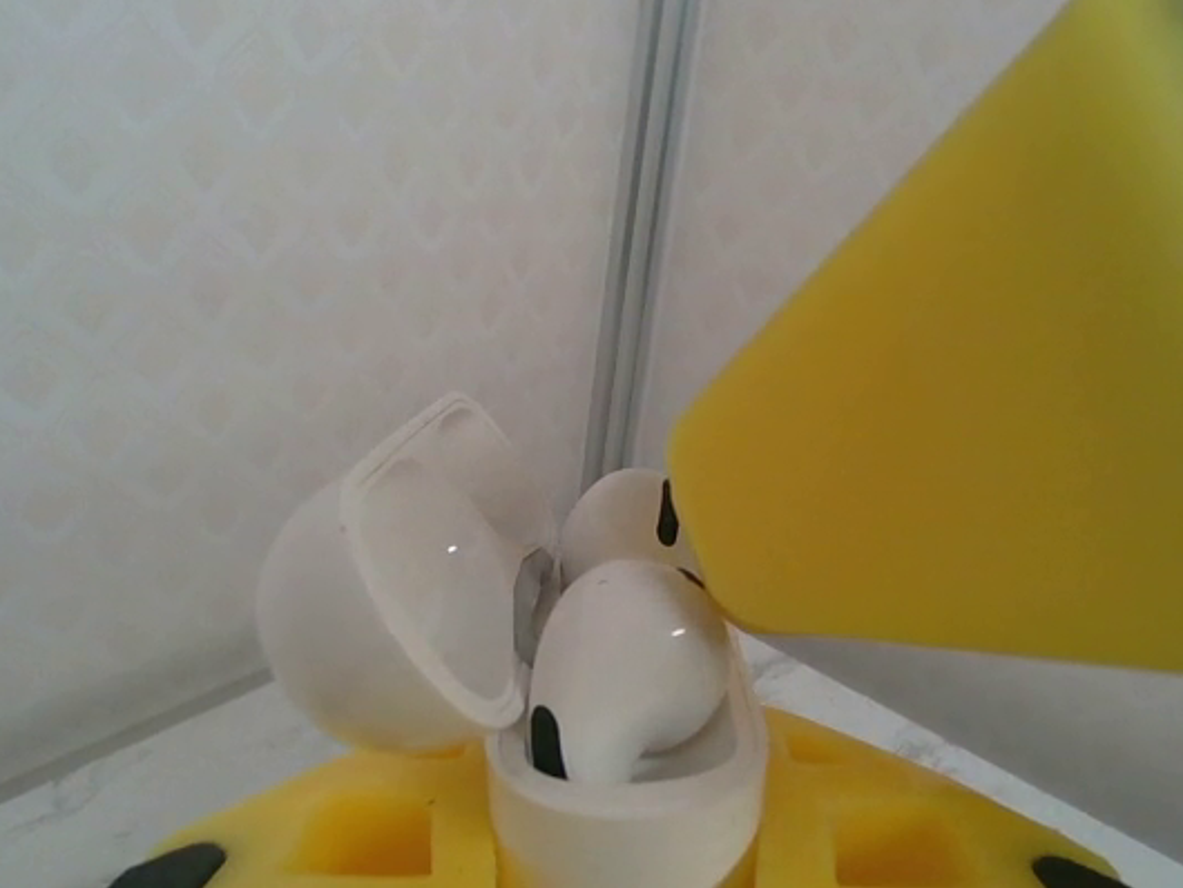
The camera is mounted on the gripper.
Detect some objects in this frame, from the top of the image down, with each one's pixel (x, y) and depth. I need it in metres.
white wireless earbud: [626, 514]; 0.092 m
white wireless earbud: [632, 659]; 0.062 m

